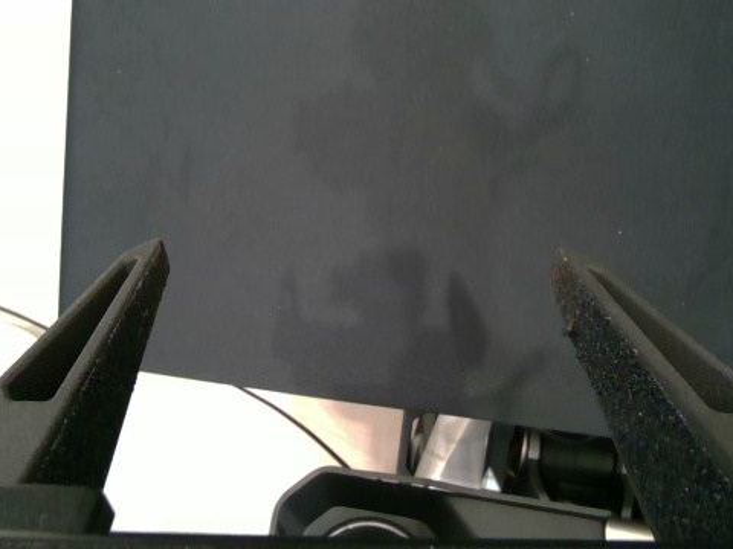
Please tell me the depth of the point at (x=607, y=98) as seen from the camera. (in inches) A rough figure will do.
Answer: Somewhere near 12 in.
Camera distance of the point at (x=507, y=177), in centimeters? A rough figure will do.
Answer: 32 cm or so.
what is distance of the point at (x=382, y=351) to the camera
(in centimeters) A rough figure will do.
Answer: The depth is 33 cm.
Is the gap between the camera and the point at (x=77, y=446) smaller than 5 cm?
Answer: no
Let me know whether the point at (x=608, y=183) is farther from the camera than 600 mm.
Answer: no
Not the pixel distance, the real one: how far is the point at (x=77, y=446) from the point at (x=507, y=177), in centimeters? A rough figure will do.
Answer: Around 29 cm, point to point.
